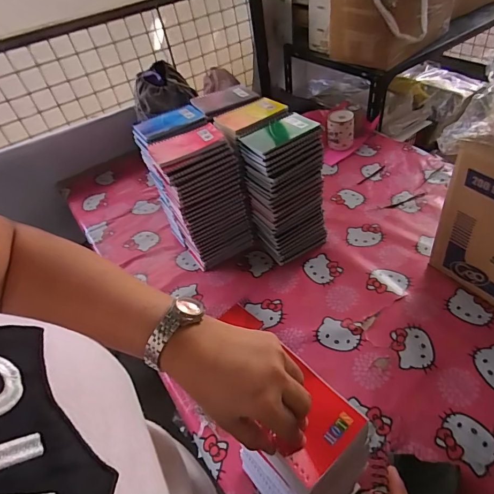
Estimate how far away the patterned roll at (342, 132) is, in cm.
112.6
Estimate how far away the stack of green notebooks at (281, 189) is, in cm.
76.8
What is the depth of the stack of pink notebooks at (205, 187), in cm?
78.1
